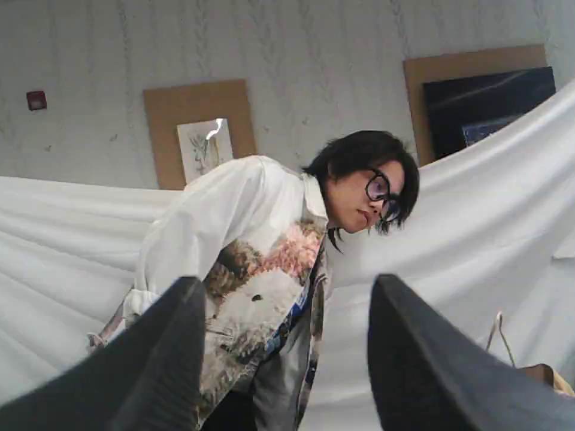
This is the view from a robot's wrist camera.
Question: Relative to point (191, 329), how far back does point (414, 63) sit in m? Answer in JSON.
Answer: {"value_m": 3.09}

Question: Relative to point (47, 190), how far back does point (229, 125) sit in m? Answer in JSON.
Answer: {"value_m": 1.70}

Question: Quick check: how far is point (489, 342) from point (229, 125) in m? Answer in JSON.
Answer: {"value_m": 1.88}

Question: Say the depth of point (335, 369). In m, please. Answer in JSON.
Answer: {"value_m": 1.41}

